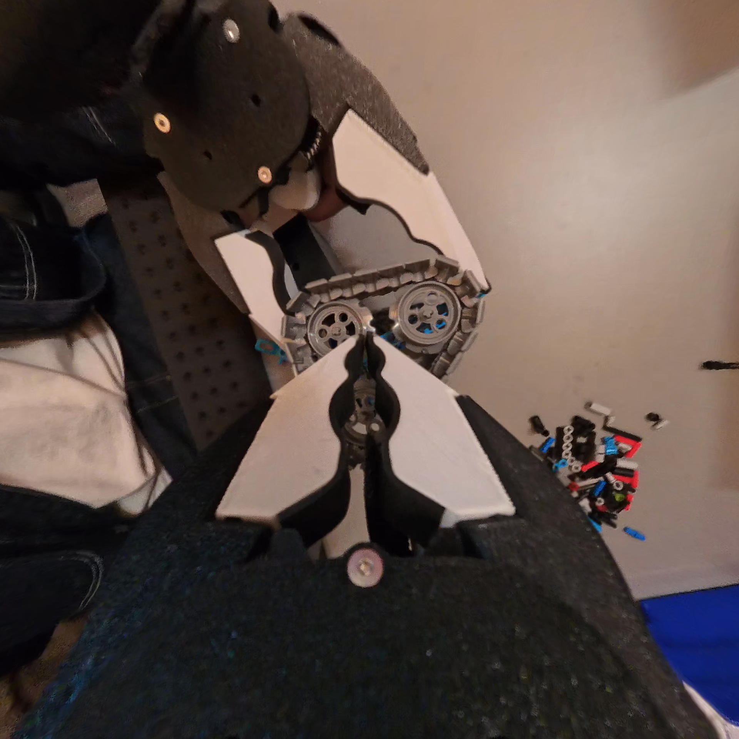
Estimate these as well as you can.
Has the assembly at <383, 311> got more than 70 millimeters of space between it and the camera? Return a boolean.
true

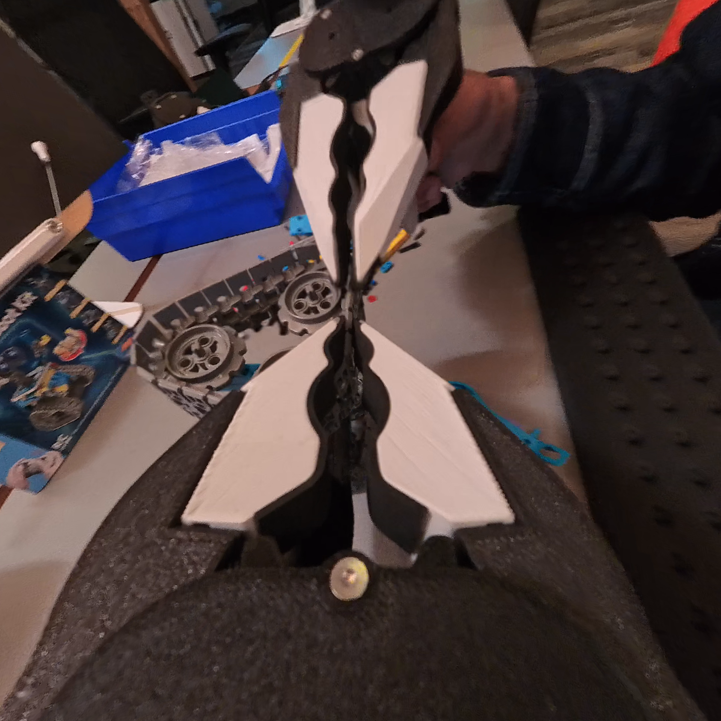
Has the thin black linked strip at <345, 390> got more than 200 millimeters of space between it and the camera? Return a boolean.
false

